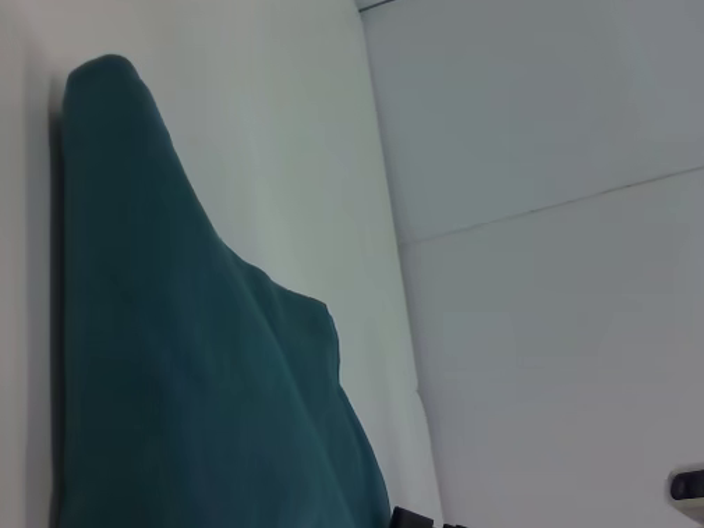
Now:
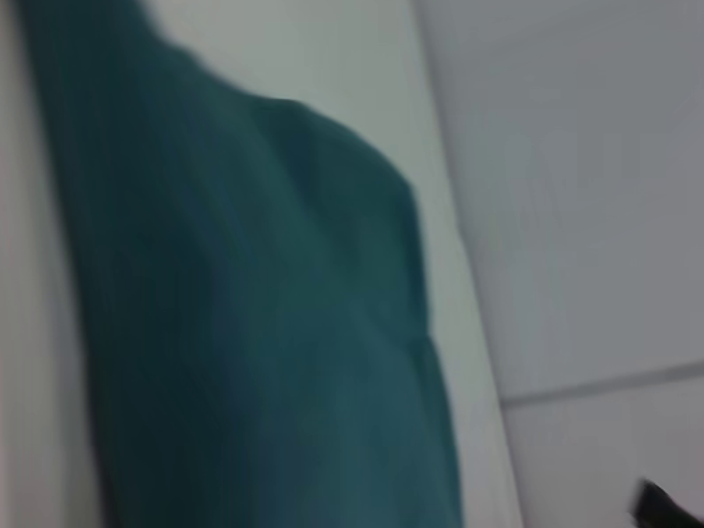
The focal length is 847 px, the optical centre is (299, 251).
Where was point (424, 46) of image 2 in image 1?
[391, 217]
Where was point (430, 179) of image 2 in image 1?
[393, 340]
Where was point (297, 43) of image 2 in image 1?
[282, 209]
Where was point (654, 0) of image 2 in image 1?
[600, 193]
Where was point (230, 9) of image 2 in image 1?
[228, 177]
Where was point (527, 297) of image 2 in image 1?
[483, 463]
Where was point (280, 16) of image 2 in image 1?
[269, 184]
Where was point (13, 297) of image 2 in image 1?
[38, 422]
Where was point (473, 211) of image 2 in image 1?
[432, 374]
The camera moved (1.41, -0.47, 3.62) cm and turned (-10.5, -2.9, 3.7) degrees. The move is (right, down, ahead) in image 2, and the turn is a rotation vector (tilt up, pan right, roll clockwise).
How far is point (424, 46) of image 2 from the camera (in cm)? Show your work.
In image 1: (391, 217)
Lens distortion: small
Without the rotation = (391, 217) rotated by (10.5, 2.9, -3.7) degrees = (430, 50)
Disparity in x = 430 − 424 = 6 px, too small to triangulate
Depth ≈ 101.0 cm
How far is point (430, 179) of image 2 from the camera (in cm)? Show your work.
In image 1: (393, 340)
Lens distortion: small
Without the rotation = (393, 340) rotated by (10.5, 2.9, -3.7) degrees = (437, 177)
Disparity in x = 437 − 430 = 7 px, too small to triangulate
Depth ≈ 83.3 cm
